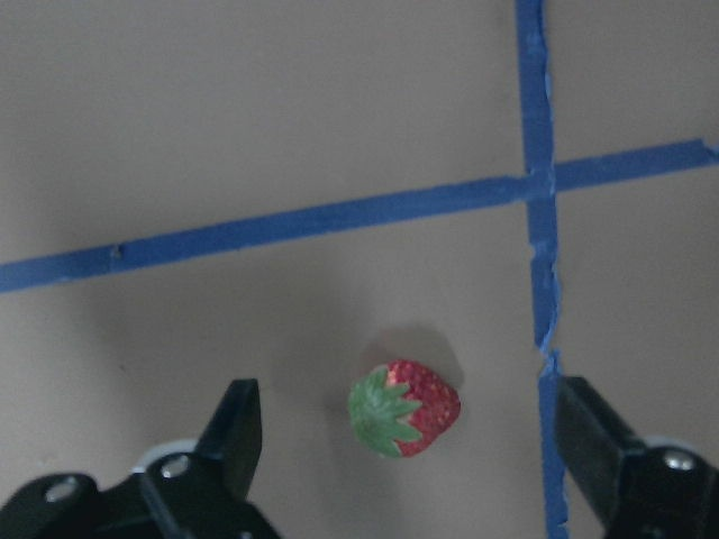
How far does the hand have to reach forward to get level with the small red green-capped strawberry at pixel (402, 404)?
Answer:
1.5 cm ahead.
